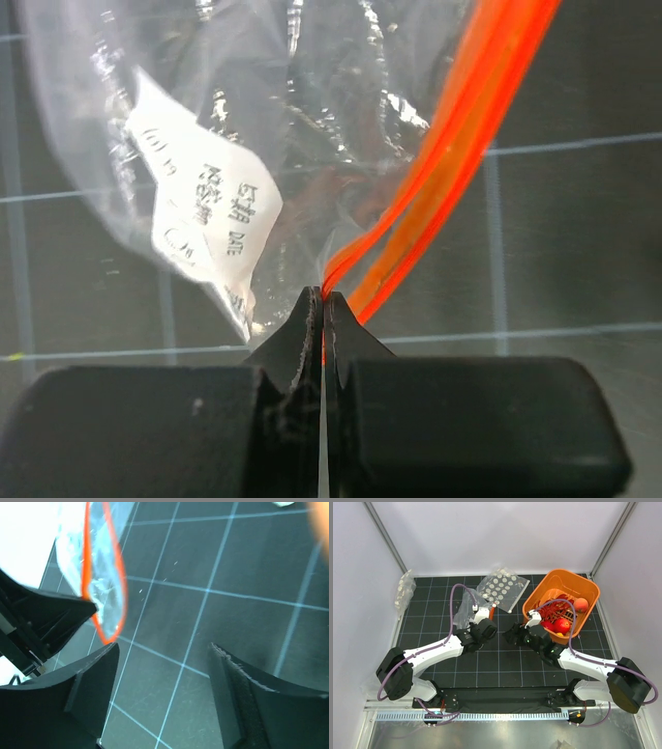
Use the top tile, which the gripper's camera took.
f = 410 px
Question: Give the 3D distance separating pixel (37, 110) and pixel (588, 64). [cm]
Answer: 35.1 cm.

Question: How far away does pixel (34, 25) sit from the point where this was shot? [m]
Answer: 0.270 m.

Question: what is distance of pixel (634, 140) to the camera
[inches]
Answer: 9.1 in.

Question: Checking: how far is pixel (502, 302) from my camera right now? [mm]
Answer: 241 mm.

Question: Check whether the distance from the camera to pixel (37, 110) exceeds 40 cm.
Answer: Nope.

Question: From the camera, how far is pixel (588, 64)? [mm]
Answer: 233 mm.

